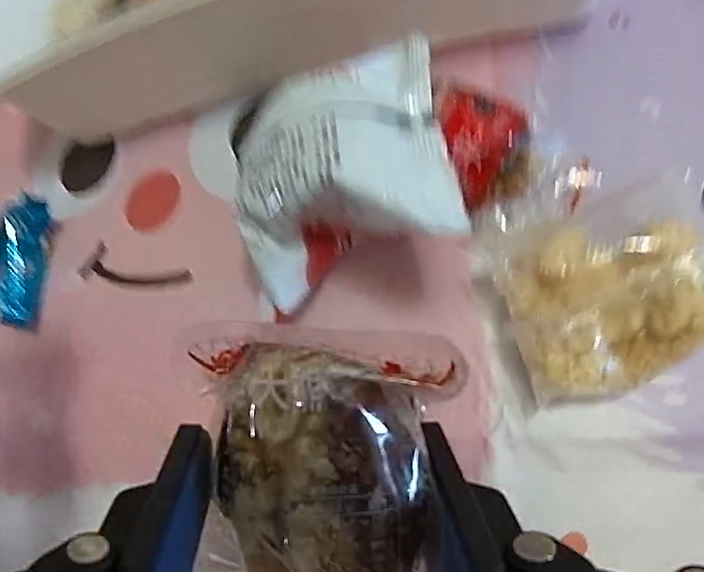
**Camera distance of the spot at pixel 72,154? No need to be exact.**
approximately 12 inches

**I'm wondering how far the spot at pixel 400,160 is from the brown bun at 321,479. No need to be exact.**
approximately 4 inches

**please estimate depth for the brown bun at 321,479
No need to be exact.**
approximately 4 inches

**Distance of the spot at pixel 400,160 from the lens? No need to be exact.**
approximately 7 inches

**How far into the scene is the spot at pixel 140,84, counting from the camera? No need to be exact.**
approximately 10 inches

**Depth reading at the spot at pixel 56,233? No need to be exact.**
approximately 11 inches

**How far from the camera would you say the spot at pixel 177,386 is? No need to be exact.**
approximately 10 inches

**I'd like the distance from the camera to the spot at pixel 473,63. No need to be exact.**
approximately 10 inches

